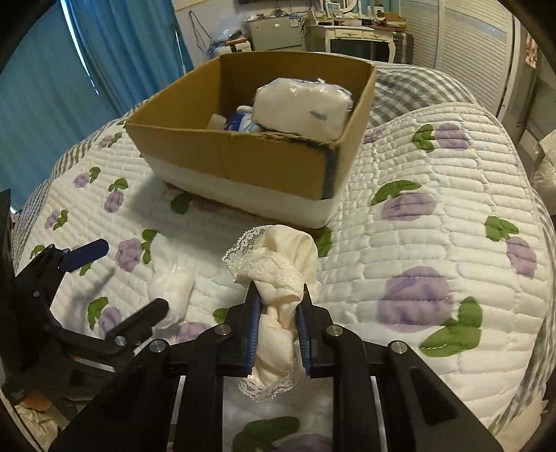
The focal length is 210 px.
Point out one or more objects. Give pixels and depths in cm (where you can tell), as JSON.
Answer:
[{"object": "cardboard box", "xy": [243, 163], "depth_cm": 13.8}, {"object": "lace-trimmed cream cloth", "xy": [278, 264]}]

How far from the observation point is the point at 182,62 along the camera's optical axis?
1.333 metres

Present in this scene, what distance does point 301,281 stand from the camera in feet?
0.373

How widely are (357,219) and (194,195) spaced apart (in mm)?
181

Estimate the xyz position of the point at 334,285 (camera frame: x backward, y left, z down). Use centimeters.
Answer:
(-14.2, -3.9, 3.7)

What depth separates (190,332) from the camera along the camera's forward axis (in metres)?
0.153

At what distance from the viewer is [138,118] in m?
0.171

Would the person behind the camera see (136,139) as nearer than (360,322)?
No

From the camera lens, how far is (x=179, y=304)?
15.5cm

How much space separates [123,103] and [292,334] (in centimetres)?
237.7

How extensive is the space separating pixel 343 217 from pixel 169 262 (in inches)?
6.52

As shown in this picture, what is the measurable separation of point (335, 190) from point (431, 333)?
11.1cm

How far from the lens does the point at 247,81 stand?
253mm

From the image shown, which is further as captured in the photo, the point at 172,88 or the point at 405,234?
the point at 172,88

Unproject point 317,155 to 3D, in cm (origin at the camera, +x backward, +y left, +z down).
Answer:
(-11.0, -2.1, -4.2)

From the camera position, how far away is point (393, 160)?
20.3 cm

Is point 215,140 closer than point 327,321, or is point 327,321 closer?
point 327,321

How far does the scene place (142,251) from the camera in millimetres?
202
